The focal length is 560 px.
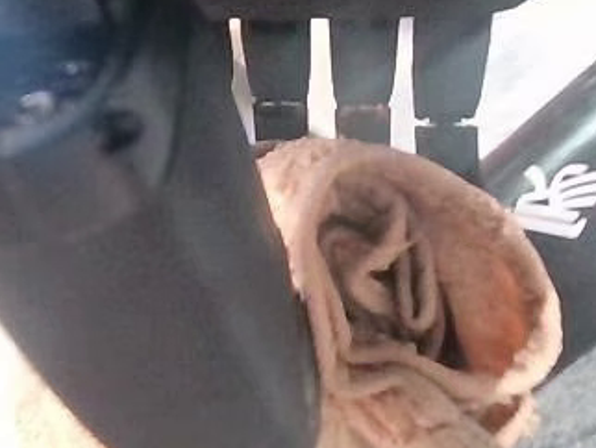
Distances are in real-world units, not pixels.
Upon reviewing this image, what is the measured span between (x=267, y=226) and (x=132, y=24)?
0.028 metres

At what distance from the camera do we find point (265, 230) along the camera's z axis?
6.7 centimetres

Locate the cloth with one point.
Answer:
(415, 319)

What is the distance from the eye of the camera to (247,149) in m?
0.064

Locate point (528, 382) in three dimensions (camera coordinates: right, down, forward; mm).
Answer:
(34, 23, 85)

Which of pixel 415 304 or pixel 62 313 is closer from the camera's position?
pixel 62 313

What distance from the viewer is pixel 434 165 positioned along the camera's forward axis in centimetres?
9.0

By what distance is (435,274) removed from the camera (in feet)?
0.300

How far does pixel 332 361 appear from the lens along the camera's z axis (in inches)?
3.27

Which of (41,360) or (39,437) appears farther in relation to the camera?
(39,437)

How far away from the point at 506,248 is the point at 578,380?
2.84 inches

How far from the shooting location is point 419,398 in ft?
0.283

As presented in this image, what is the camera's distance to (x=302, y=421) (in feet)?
0.256

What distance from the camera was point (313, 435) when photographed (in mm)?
81

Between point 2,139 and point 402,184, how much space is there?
59mm

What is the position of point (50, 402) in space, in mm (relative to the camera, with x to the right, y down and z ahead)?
(-50, 36, 118)

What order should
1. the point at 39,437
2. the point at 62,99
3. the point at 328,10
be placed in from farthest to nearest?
the point at 39,437 → the point at 328,10 → the point at 62,99

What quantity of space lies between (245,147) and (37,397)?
0.278 feet
